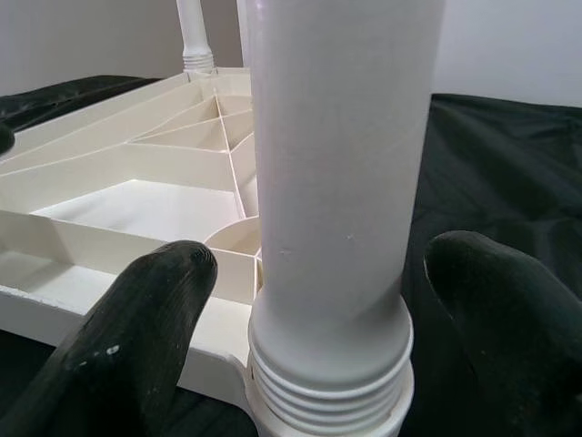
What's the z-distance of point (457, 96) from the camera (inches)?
17.8 in

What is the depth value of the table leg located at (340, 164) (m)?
0.064 m

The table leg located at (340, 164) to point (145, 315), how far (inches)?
1.7 in

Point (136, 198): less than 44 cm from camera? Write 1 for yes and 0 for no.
1

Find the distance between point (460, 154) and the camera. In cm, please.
33.9 cm

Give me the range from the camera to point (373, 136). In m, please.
0.063 m

